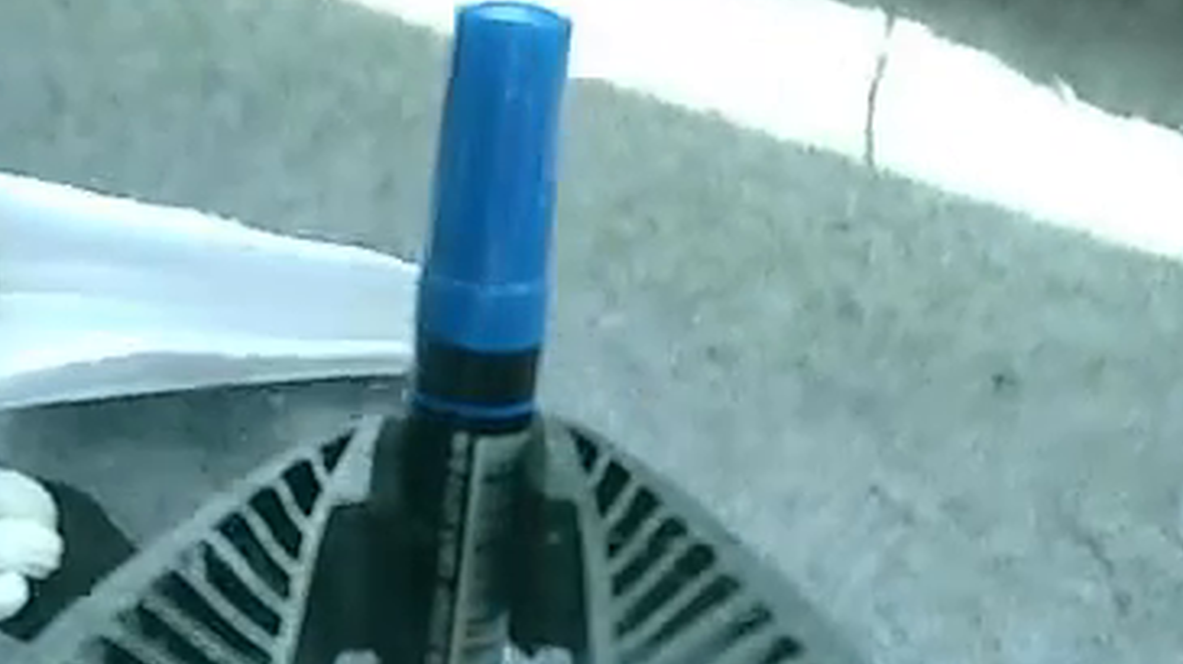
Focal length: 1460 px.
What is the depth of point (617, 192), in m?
0.38
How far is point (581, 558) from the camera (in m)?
0.11
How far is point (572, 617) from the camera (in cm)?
11.5
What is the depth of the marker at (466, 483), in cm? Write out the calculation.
Real span ≈ 1.2 cm
Endpoints: (379, 473), (514, 489)
Apparent span = √((514 − 379)² + (489 − 473)²) = 136 px
Distance from the camera = focal length × real span / apparent span = 1460 × 1.2 / 136 = 12.9 cm
